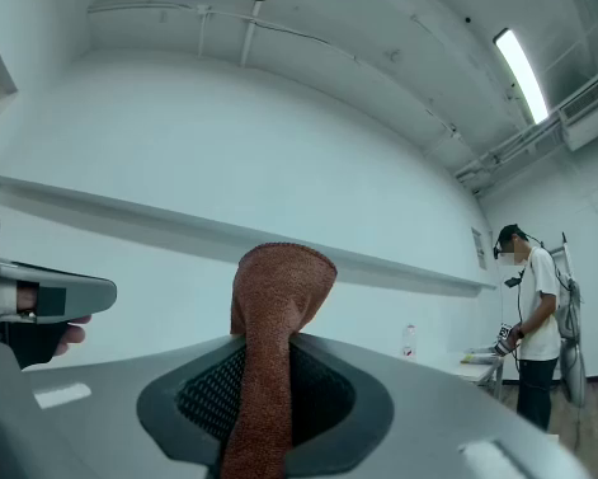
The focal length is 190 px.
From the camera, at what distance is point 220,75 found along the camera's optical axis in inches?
47.64

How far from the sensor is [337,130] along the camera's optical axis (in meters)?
1.482

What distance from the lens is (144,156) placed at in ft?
2.550

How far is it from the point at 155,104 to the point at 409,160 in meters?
2.304

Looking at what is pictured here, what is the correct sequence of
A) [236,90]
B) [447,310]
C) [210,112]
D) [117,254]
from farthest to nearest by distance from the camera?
[447,310], [236,90], [210,112], [117,254]

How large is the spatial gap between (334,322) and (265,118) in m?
1.402

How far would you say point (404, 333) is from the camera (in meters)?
1.256

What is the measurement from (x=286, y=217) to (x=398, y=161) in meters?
1.414

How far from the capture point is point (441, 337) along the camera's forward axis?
1429 mm

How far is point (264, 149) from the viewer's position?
110.2 centimetres

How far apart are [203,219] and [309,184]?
0.640 meters

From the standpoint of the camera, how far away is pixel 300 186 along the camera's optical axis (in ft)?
3.631

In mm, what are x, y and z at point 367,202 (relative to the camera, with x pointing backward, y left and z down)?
(-1301, -477, -254)

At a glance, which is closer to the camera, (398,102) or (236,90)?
(236,90)

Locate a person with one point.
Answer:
(532, 315)

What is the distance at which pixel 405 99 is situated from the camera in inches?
64.21

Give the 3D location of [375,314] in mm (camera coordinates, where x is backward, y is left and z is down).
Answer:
(-1200, -513, 492)

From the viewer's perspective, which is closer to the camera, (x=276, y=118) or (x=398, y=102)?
(x=276, y=118)
